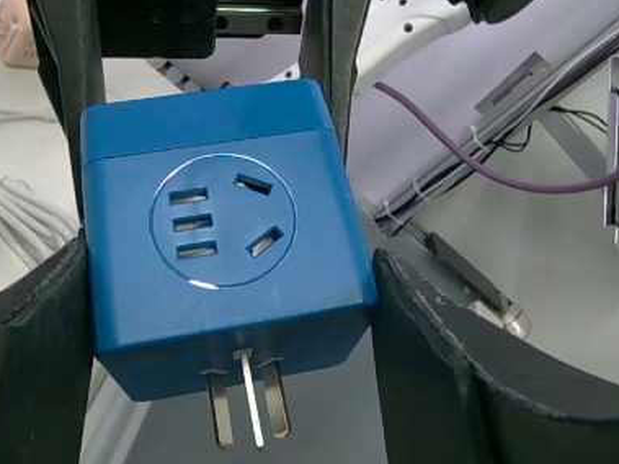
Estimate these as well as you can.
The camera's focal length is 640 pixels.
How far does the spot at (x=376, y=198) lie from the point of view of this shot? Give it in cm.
95 centimetres

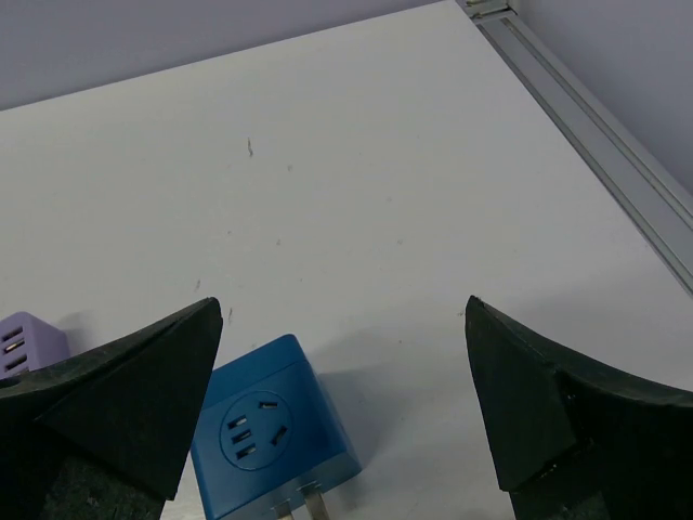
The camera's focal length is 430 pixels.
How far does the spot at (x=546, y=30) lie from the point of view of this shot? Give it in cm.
44 centimetres

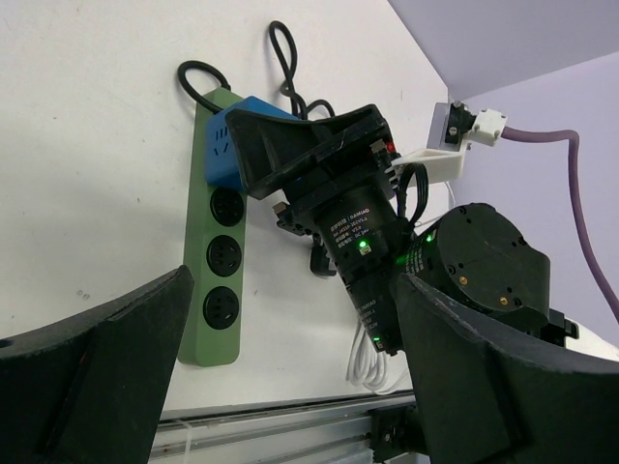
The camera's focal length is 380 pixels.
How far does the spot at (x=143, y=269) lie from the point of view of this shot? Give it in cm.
31 centimetres

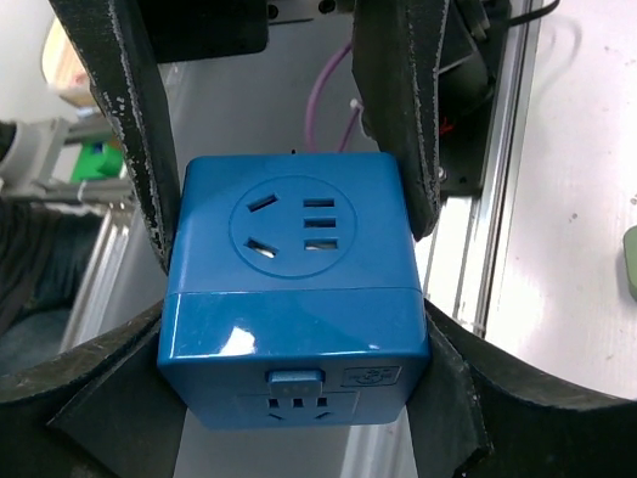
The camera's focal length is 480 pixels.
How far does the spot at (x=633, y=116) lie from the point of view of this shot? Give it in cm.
36 centimetres

